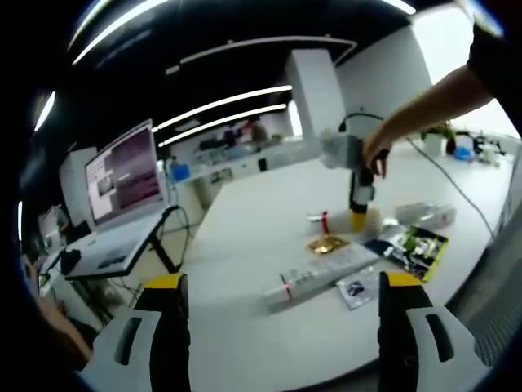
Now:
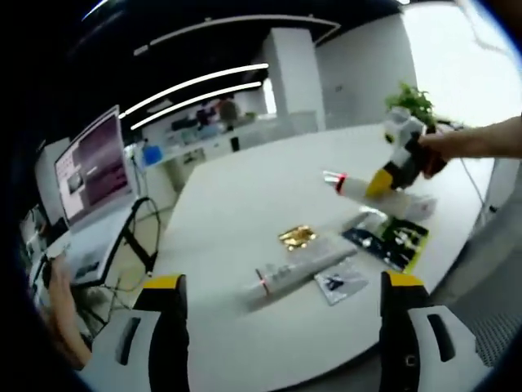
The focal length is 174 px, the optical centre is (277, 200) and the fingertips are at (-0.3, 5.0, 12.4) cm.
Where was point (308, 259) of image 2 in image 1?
[331, 266]
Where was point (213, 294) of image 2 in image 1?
[236, 297]
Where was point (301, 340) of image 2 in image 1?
[318, 342]
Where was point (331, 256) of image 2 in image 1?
[353, 264]
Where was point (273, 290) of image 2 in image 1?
[296, 294]
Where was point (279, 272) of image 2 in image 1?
[302, 277]
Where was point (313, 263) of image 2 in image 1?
[335, 270]
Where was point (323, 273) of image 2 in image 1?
[345, 279]
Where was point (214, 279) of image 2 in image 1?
[238, 284]
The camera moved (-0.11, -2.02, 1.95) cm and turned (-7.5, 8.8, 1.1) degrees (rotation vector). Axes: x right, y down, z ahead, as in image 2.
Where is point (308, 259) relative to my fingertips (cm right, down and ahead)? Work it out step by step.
Same point in image 1: (331, 266)
Lens distortion: too large to triangulate
Estimated depth ≈ 23.7 cm
Right of the camera ≈ 4.5 cm
Down from the camera ≈ 8.4 cm
Offset = (right, down, depth) − fingertips = (4.5, 8.4, 23.7) − (-0.3, 5.0, 12.4) = (4.8, 3.4, 11.3) cm
Between the fingers? no
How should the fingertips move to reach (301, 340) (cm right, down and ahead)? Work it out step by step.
Same point in image 1: (318, 342)
Lens distortion: noticeable, but triangulation still works here
With the camera's turn undone = (318, 342) rotated by (7.5, -8.8, -1.1) degrees = (290, 304)
Shift in y = 304 − 340 = -36 px
Pixels from centre = 304 − 200 = 104 px
Depth = (focal length × move down − pixels from centre × move ahead) ÷ shift = (174 × (-2.02) − 104 × 1.95) ÷ (-36) = (-351.48 − 202.8) ÷ (-36) = -554.28 ÷ (-36) = 15.4 cm
Right of the camera ≈ 2.8 cm
Down from the camera ≈ 16.3 cm
Offset = (right, down, depth) − fingertips = (2.8, 16.3, 15.4) − (-0.3, 5.0, 12.4) = (3.1, 11.3, 3.0) cm
Between the fingers? no
